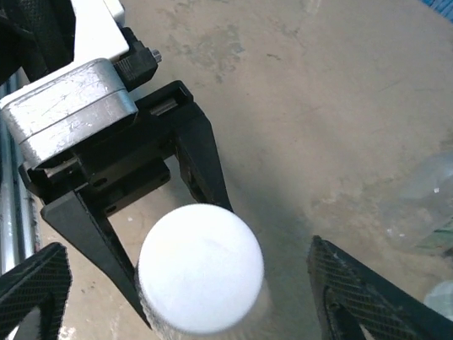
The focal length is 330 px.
Does the white cap seen at (201,261) miss out on being the more distant of it and the white-labelled bottle seen at (416,212) from the lens?
yes
To stop the white-labelled bottle seen at (416,212) from being pushed sideways into the white cap seen at (201,261), which side of the white-labelled bottle seen at (416,212) should a stopper go on, right or left, as the camera sees it?
left
If a sonar at the camera pinged, whose echo would come back last, the white-labelled bottle seen at (416,212) or the white cap seen at (201,261)?
the white-labelled bottle
Which way would you flick the white cap seen at (201,261), right or left from the camera's view, to shrink its gap to the white-labelled bottle seen at (416,212)?
right
